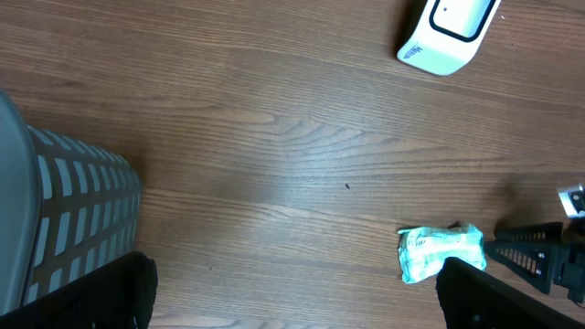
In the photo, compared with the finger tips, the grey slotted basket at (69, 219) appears higher.
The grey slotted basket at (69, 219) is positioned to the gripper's left.
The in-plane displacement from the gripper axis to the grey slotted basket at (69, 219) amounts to 14.6 cm left and 4.3 cm down.
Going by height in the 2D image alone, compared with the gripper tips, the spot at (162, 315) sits lower.
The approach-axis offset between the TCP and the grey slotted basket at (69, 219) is 8.5 cm.
